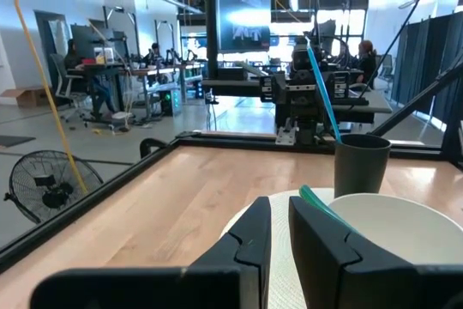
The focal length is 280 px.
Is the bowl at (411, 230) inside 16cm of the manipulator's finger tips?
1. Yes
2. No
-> 2
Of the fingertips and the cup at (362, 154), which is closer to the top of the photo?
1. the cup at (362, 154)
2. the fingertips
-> 1
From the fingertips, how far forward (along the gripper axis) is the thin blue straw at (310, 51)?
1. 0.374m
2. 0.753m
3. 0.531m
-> 1
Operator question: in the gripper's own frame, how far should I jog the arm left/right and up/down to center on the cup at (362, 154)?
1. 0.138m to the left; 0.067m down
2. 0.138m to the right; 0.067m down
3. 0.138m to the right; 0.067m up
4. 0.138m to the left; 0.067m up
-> 2
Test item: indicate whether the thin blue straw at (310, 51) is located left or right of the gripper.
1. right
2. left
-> 1
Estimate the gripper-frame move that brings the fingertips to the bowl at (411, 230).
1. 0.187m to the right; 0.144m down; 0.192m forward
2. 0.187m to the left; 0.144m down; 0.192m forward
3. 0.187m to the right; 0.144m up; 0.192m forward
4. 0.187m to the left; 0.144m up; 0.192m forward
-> 1
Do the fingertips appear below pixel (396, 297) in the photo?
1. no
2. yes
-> 1
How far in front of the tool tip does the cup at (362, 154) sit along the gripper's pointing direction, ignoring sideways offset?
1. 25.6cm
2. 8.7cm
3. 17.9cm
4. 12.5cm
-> 1
